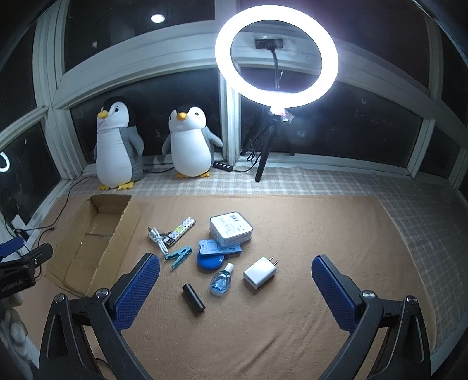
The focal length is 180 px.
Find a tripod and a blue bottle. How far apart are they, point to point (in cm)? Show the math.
Tripod: at (276, 55), depth ≈ 33.2 cm
Blue bottle: at (220, 281), depth ≈ 28.9 cm
Gap in the image plane ≈ 51.8 cm
Depth gap = 33.2 − 28.9 = 4.3 cm
Distance = √(gap in the image plane² + depth gap²) = √(51.8² + 4.3²) = 52.0 cm
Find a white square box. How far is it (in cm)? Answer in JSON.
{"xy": [231, 228], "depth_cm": 34.5}
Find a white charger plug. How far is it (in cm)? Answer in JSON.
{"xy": [260, 271], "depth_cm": 28.7}
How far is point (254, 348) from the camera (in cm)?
20.7
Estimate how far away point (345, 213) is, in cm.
41.3
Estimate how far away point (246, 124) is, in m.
0.528
